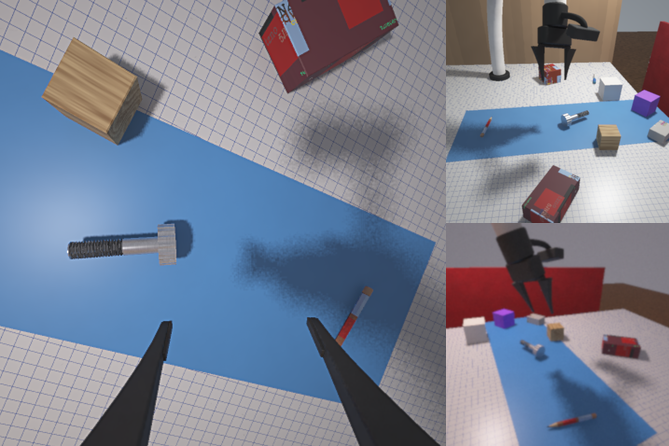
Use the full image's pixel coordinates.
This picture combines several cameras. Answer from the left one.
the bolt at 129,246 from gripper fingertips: 5.5 inches
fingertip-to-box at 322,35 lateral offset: 3.4 inches right
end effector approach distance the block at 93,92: 4.8 inches
